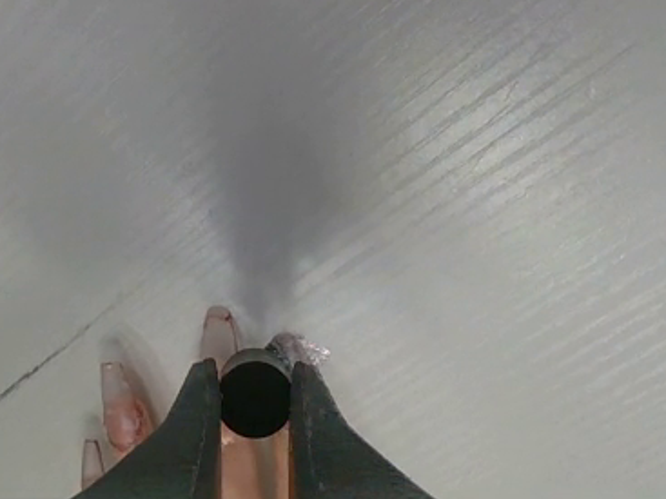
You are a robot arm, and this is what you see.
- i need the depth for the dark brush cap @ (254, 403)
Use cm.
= 14.5
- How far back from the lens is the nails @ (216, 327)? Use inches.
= 6.6
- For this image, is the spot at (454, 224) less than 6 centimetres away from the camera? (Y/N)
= N
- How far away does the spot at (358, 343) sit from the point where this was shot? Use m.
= 0.172
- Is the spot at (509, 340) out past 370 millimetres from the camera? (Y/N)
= N
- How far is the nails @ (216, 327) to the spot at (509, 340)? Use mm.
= 69
